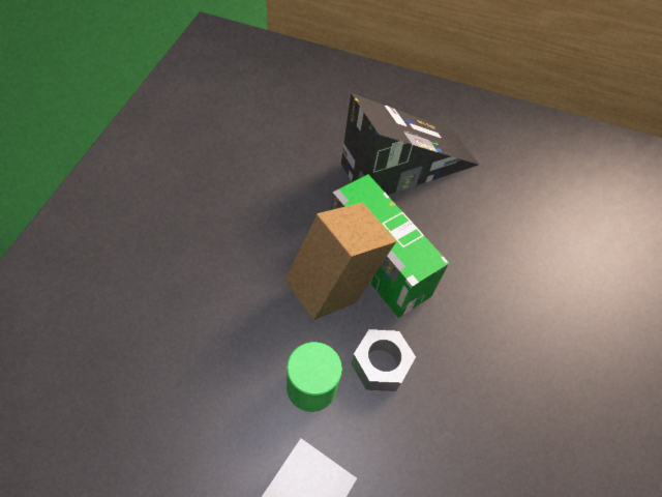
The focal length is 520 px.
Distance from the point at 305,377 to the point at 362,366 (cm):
4.8
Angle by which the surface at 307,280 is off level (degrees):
69
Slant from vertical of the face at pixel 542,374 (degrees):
90
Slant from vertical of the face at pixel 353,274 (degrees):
0
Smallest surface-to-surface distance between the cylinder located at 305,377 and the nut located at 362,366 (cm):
1.6
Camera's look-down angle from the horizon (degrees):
57
